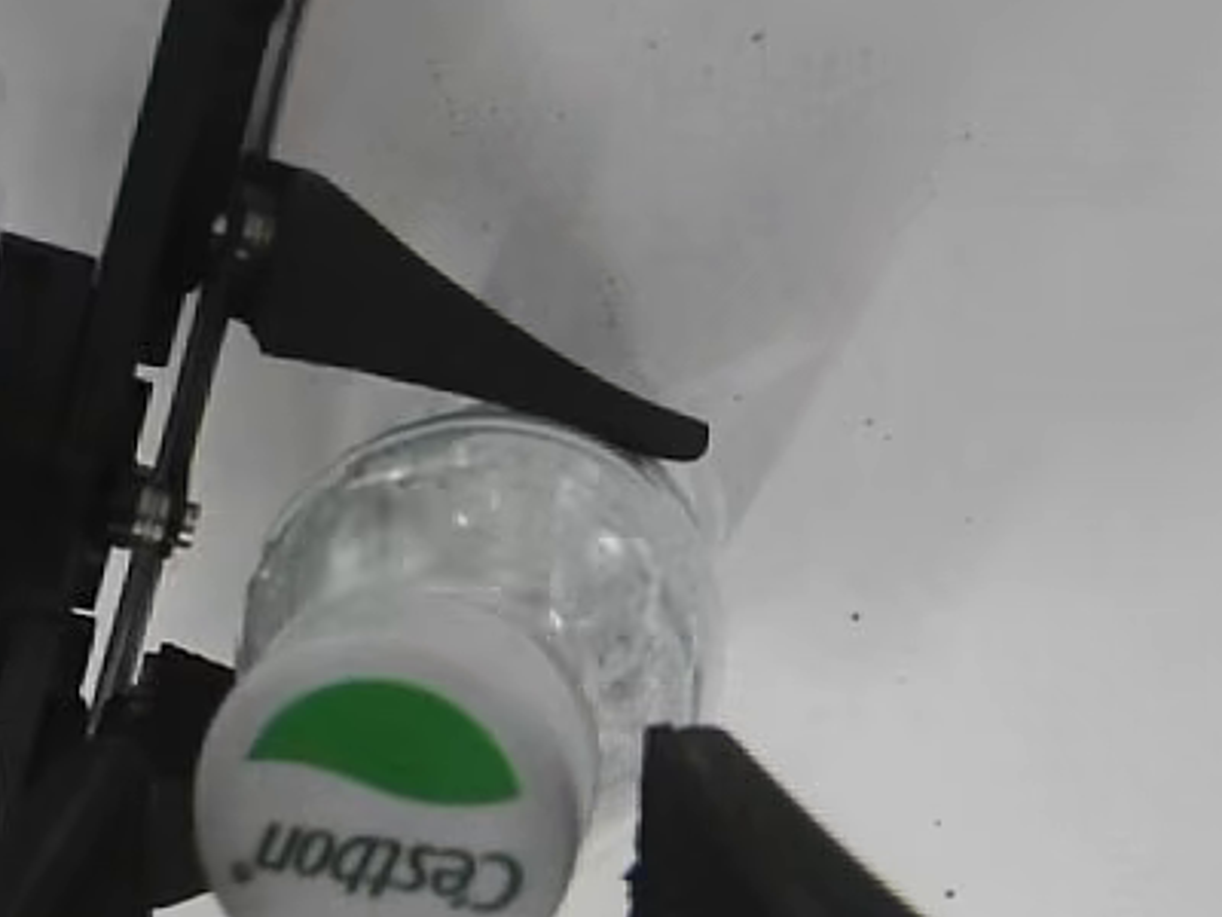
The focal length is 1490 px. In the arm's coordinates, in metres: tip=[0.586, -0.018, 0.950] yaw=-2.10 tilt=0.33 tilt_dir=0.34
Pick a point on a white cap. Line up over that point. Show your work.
White cap: pixel (398, 796)
Where the gripper would land: (410, 820)
Error right in the picture ≈ -0.002 m
Error up in the picture ≈ 0.003 m
Picture right, in the arm's axes = (cos(yaw), sin(yaw)) = (cos(-2.10), sin(-2.10)) = (-0.505, -0.863)
Picture up, in the arm's axes = (-sin(yaw), cos(yaw)) = (0.863, -0.505)
Move = error right * picture right + error up * picture up = -0.002 * (-0.505, -0.863) + 0.003 * (0.863, -0.505) = (0.004, 0.000) m
New position = tip + move = (0.586, -0.018) + (0.004, 0.000) = (0.590, -0.018) m
Length of the move = sqrt(0.004^2 + 0.000^2) = 0.004 m
Lined up already (within 0.02 m)? 0.004 < 0.02, so yes
